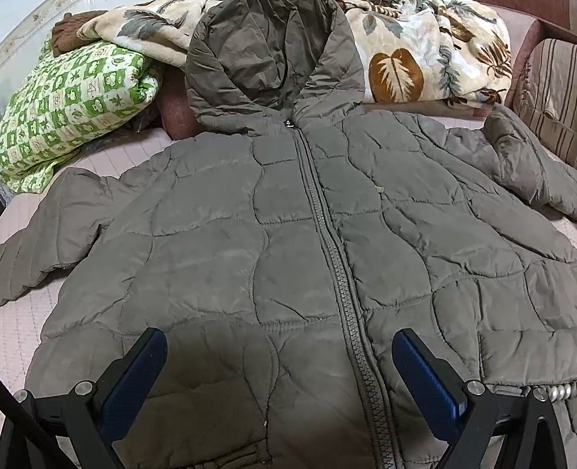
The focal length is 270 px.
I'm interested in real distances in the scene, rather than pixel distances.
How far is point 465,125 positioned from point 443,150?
263 millimetres

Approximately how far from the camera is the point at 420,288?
0.530 ft

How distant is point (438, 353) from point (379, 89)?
0.465 m

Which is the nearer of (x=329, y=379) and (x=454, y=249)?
(x=329, y=379)

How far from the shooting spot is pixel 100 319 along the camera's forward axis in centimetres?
15.5

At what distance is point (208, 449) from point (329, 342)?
0.090m

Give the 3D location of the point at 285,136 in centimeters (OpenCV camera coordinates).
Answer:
(-0.3, -12.9, 33.7)

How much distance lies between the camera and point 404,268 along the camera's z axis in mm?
174

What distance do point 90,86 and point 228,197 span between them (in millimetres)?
365

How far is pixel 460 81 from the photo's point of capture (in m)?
0.394

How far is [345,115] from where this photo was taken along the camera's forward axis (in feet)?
1.194

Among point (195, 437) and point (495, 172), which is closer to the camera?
point (195, 437)

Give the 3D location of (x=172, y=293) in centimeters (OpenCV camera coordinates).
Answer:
(-8.0, 4.0, 16.8)

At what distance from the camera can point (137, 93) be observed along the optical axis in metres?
0.347

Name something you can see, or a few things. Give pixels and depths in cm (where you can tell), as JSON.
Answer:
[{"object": "grey-brown quilted hooded jacket", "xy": [304, 240], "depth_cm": 20.0}, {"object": "green-and-white patterned cushion", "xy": [64, 109]}, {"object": "cream leaf-print blanket", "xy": [412, 53], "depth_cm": 39.1}]

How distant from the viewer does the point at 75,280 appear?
0.602ft

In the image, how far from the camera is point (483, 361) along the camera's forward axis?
11.5 centimetres

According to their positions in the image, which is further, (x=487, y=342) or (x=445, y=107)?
(x=445, y=107)
